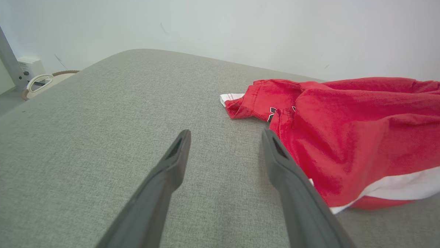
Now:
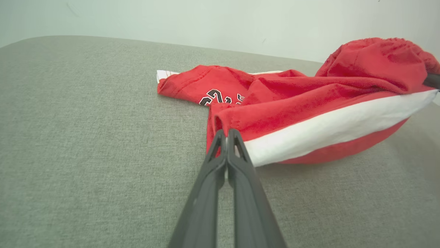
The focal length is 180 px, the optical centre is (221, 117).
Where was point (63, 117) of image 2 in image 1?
[172, 121]
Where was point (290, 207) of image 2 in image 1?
[359, 237]
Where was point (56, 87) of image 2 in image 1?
[164, 94]
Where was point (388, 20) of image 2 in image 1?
out of view
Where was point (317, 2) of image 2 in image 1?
[393, 32]
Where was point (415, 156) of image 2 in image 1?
out of view
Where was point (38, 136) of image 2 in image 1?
[155, 132]
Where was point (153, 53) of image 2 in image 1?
[232, 73]
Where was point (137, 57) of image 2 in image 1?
[220, 76]
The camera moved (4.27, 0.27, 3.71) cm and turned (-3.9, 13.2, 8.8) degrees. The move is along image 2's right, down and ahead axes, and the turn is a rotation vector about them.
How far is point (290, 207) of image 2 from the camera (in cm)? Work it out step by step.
In image 1: (359, 237)
Lens distortion: too large to triangulate
Depth by eye ≈ 15.2 cm
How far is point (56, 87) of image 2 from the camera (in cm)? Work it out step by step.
In image 1: (164, 94)
Lens distortion: too large to triangulate
Depth by eye ≈ 20.4 cm
